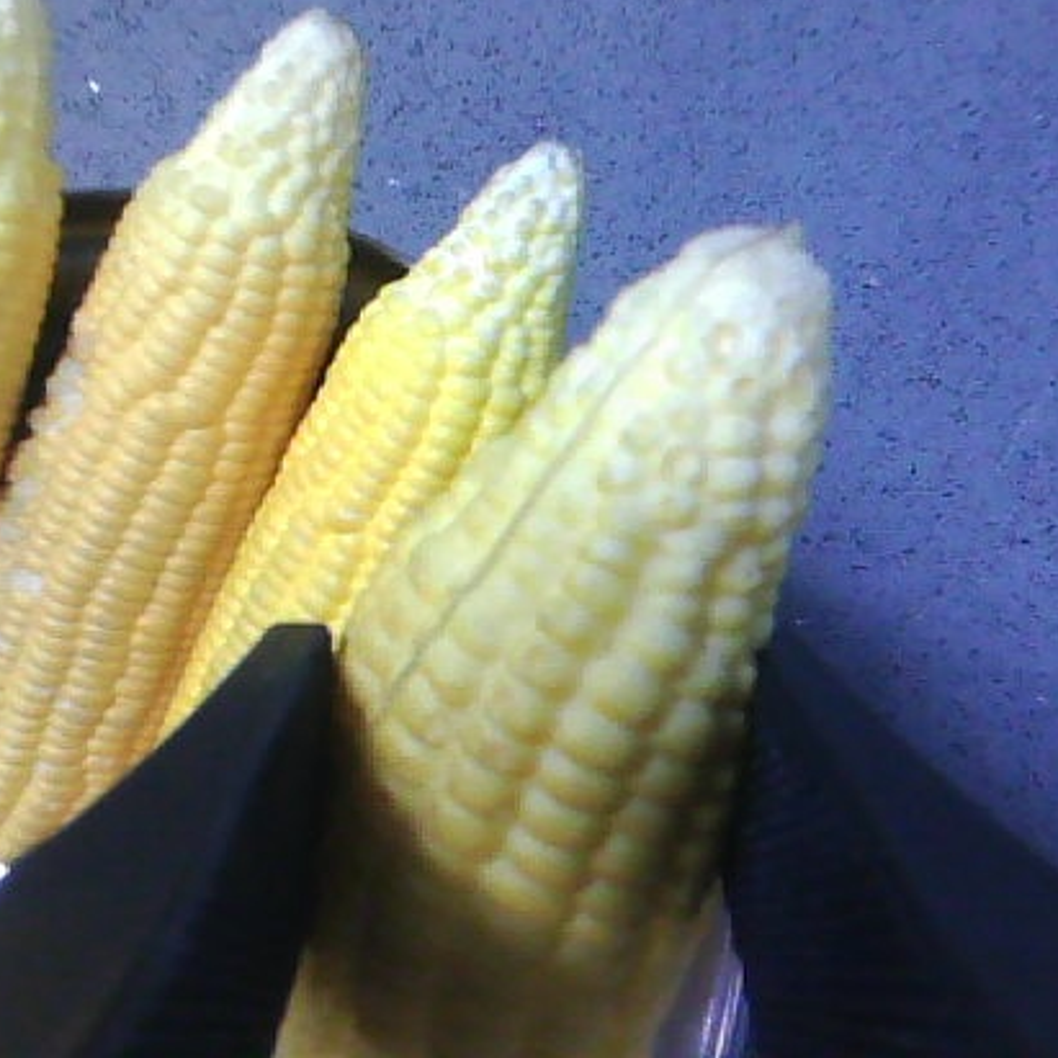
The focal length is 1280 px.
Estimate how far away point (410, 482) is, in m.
0.202
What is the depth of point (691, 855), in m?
0.106
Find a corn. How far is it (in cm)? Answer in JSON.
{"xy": [562, 621], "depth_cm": 9.7}
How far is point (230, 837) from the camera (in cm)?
8.0
